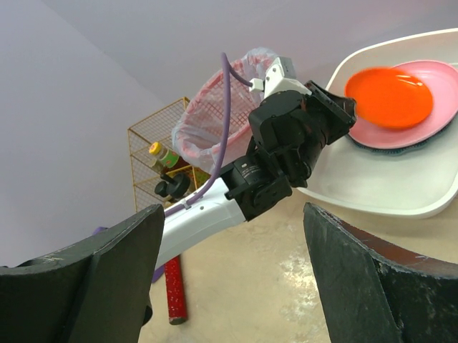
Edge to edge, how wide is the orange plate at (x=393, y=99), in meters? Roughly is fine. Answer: Roughly 0.16 m
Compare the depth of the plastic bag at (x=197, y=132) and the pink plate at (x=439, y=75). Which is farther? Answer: The plastic bag
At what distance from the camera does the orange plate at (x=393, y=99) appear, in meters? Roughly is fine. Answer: Roughly 0.54 m
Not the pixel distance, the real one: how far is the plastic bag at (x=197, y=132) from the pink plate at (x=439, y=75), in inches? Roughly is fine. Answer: Roughly 19 in
